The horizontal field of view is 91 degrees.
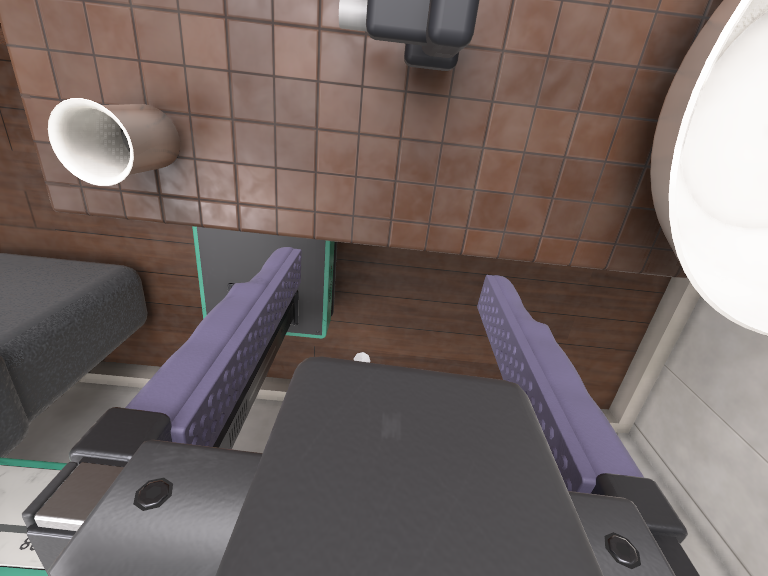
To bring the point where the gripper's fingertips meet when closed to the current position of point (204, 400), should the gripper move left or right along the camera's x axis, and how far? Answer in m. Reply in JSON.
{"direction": "left", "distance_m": 0.043}

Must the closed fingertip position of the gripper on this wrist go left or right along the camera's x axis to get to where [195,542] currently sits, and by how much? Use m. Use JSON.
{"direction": "left", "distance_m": 0.028}

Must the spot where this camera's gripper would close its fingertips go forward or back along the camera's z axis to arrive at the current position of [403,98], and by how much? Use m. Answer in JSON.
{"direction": "forward", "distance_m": 0.263}

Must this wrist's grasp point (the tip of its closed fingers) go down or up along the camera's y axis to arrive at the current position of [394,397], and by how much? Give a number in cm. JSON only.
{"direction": "down", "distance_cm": 1.7}

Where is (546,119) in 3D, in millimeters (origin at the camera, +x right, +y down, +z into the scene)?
(189, -196, 438)

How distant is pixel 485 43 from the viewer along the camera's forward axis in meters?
0.41

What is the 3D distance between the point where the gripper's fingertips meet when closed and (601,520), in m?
0.12

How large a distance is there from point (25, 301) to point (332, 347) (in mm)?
955

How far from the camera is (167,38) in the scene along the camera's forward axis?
1.348 feet

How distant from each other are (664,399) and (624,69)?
1.44 meters

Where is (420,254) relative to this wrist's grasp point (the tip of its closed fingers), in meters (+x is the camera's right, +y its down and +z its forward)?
(0.128, -0.116, 1.182)

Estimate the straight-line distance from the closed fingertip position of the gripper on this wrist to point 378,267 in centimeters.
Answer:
121.0

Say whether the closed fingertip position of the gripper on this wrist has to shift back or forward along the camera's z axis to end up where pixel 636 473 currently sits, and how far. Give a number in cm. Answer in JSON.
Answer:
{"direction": "back", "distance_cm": 8.9}

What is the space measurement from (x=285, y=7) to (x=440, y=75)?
0.18 m

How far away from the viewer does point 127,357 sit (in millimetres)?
1574

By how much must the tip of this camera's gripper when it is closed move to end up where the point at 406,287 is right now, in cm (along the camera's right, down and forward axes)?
(8.1, 0.2, 124.0)

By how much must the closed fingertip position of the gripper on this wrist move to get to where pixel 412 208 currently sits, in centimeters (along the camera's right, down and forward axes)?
(3.3, -9.8, 31.7)

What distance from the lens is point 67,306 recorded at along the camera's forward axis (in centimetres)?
108.8

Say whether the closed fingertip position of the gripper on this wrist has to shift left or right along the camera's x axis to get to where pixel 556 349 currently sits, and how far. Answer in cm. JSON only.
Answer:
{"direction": "right", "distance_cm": 5.0}

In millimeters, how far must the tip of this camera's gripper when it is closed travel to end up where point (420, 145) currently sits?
332
